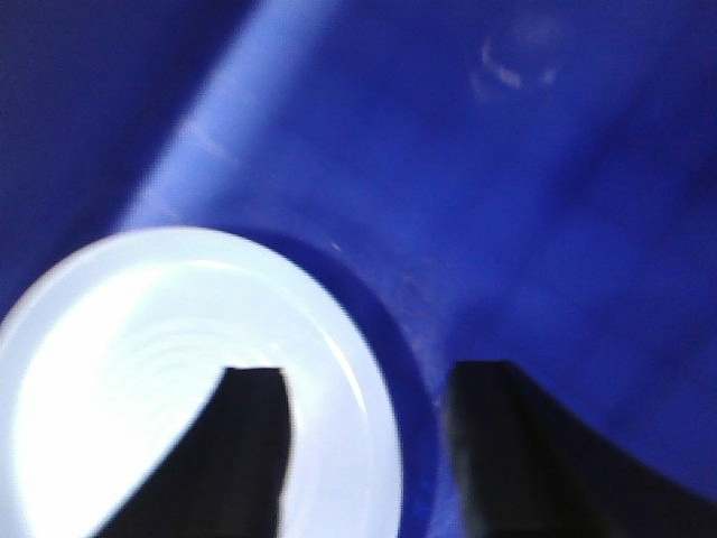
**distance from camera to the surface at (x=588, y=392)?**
Roughly 20.3 cm from the viewpoint.

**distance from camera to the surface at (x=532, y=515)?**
Roughly 7.3 cm from the viewpoint.

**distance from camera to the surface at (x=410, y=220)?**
Roughly 23.0 cm from the viewpoint.

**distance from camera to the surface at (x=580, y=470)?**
Roughly 7.3 cm from the viewpoint.

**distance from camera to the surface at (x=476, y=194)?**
Roughly 22.7 cm from the viewpoint.

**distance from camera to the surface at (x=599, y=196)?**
Roughly 21.7 cm from the viewpoint.

